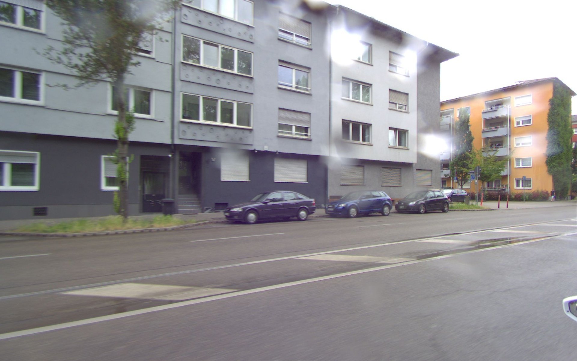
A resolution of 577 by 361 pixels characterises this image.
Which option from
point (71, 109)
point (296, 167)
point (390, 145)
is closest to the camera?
point (71, 109)

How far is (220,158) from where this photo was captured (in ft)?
55.2

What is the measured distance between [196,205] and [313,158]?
8282mm

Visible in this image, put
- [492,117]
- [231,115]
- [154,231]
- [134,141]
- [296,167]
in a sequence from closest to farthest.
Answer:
[154,231]
[134,141]
[231,115]
[296,167]
[492,117]

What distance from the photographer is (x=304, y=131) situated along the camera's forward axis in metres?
19.3

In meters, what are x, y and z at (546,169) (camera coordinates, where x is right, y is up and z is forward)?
(33.53, 1.65, 38.80)

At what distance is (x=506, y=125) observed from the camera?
42.7 m

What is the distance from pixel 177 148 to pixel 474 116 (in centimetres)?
4665

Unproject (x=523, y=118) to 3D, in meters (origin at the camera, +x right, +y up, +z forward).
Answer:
(32.55, 8.66, 41.33)

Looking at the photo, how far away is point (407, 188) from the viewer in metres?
25.3

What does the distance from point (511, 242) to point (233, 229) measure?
26.0 ft

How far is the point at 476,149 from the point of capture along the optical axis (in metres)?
37.0

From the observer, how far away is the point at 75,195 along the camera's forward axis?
42.9ft

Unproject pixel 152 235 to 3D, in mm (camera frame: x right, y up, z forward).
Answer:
(-4070, -1487, 8733)

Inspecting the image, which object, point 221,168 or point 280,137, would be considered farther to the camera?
point 280,137

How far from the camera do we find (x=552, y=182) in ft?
129

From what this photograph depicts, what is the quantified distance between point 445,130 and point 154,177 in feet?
169

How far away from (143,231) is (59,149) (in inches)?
254

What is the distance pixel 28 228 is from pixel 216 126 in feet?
29.6

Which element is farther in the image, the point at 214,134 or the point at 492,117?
the point at 492,117

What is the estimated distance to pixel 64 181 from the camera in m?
12.9

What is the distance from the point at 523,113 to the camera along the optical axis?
135 feet

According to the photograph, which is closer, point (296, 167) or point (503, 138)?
point (296, 167)
